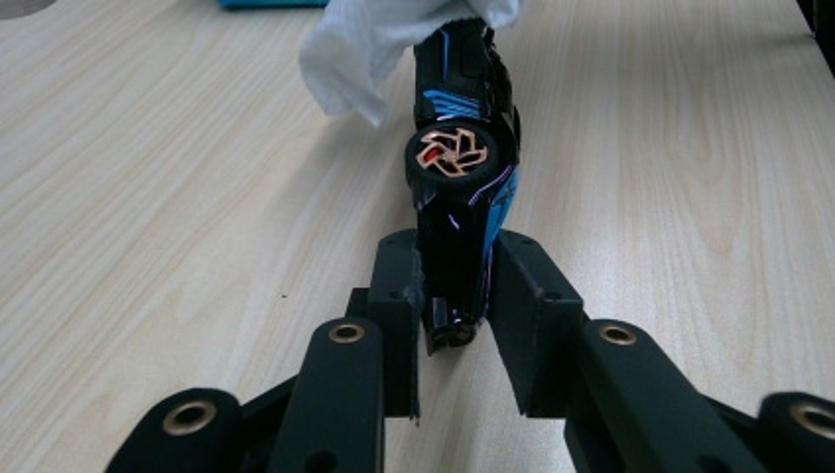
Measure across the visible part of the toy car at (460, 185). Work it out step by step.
Real span ~ 2.1 cm
Endpoints: (410, 185), (514, 185)
Span in the image = 514 - 410 = 104 px
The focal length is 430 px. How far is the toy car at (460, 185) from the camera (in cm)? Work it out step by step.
Depth = focal length * real span / span in the image = 430 * 2.1 / 104 = 8.7 cm
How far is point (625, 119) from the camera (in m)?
0.20
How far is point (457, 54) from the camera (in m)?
0.10
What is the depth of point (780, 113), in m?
0.20
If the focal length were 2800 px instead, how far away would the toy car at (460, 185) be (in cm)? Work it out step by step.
Depth = focal length * real span / span in the image = 2800 * 2.1 / 104 = 56.5 cm
